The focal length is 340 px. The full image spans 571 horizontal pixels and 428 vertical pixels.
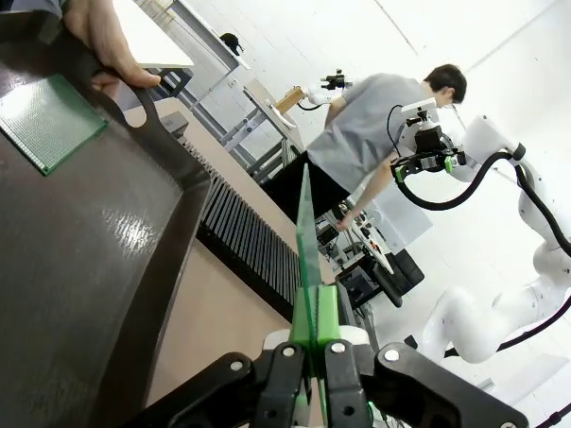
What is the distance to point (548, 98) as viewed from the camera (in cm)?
350.9

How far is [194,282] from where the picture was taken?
378 millimetres

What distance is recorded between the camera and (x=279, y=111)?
238.9 centimetres

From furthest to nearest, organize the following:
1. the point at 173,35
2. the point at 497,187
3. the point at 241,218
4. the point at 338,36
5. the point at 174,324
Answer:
the point at 497,187
the point at 338,36
the point at 173,35
the point at 241,218
the point at 174,324

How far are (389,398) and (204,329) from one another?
0.277 m

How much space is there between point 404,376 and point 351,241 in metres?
2.515

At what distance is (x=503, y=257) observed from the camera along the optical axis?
3.035 m

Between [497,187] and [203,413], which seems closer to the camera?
[203,413]

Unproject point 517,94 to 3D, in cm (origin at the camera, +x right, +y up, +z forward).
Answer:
(299.6, 155.0, 352.8)

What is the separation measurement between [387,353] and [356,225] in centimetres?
236.2

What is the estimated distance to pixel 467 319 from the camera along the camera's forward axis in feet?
2.293

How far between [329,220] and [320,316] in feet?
7.288

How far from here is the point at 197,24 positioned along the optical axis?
8.128 feet

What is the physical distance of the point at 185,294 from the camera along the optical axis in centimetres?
35.1

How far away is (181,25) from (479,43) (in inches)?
131.21

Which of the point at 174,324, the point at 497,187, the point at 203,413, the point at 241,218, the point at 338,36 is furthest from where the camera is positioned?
the point at 497,187

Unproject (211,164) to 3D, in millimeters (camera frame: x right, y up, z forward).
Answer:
(-140, 93, 634)

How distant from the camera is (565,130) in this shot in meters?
3.247

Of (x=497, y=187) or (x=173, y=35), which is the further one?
(x=497, y=187)

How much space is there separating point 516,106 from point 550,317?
4.079m

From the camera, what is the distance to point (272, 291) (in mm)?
486

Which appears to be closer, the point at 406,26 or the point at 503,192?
the point at 406,26

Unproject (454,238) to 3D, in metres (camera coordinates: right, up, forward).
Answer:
(1.980, -0.288, 3.695)
